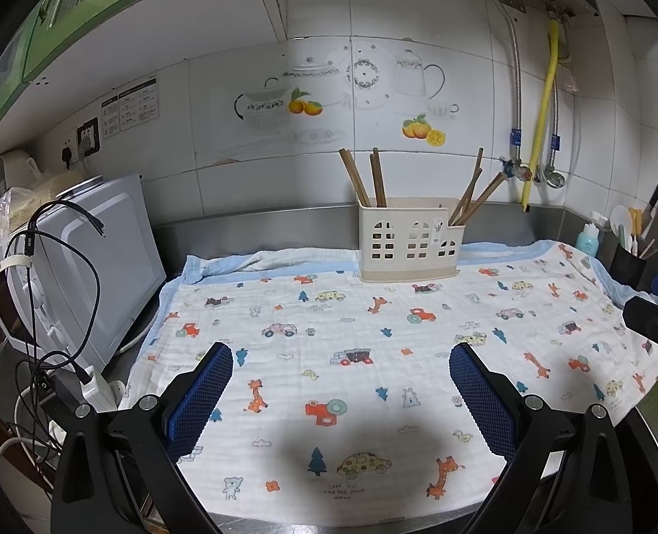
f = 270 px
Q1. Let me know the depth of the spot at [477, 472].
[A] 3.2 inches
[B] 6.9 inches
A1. [B] 6.9 inches

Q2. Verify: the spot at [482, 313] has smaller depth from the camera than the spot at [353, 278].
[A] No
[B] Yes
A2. [B] Yes

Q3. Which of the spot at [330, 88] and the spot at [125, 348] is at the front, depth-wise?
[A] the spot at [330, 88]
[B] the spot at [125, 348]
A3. [B] the spot at [125, 348]

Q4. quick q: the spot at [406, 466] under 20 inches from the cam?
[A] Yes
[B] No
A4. [A] Yes

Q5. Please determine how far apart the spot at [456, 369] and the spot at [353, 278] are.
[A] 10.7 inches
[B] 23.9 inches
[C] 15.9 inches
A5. [C] 15.9 inches

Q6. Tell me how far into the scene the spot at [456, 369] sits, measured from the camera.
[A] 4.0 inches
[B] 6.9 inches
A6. [A] 4.0 inches

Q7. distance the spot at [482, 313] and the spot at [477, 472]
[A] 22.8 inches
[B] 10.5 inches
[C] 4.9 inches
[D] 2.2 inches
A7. [B] 10.5 inches

